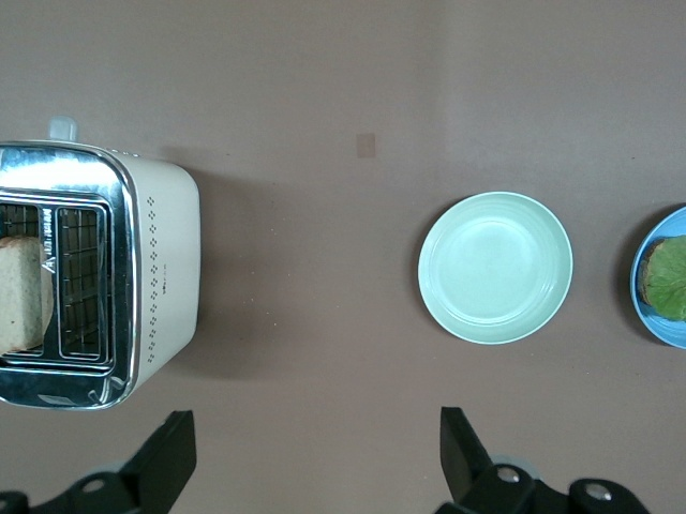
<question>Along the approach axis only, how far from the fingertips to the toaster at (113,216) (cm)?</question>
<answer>20.5 cm</answer>
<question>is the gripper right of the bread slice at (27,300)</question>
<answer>yes</answer>
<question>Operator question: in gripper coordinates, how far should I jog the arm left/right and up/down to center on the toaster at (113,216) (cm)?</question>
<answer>left 19.4 cm and up 8.4 cm</answer>
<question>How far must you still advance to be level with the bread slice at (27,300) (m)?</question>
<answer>0.208 m</answer>
